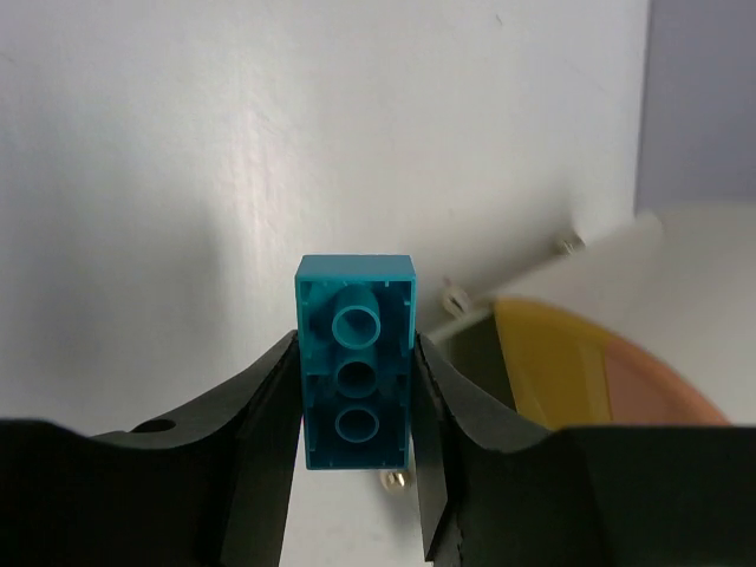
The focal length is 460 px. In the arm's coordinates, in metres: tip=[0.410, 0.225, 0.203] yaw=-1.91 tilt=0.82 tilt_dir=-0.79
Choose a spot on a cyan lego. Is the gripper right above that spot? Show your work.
Cyan lego: pixel (356, 300)
Spot straight below the gripper: (358, 341)
Offset right in the image ≈ -0.010 m
Offset up in the image ≈ 0.019 m
Image right, in the arm's axes = (cos(yaw), sin(yaw)) = (cos(-1.91), sin(-1.91)) = (-0.333, -0.943)
Image up, in the arm's axes = (-sin(yaw), cos(yaw)) = (0.943, -0.333)
Move = offset right × image right + offset up × image up = -0.010 × (-0.333, -0.943) + 0.019 × (0.943, -0.333) = (0.021, 0.003) m
Goal = tip + move = (0.410, 0.225) + (0.021, 0.003) = (0.431, 0.228) m
Length of the move = √(0.021² + 0.003²) = 0.021 m
Lined up (within 0.02 m)? 0.021 ≥ 0.02, so no
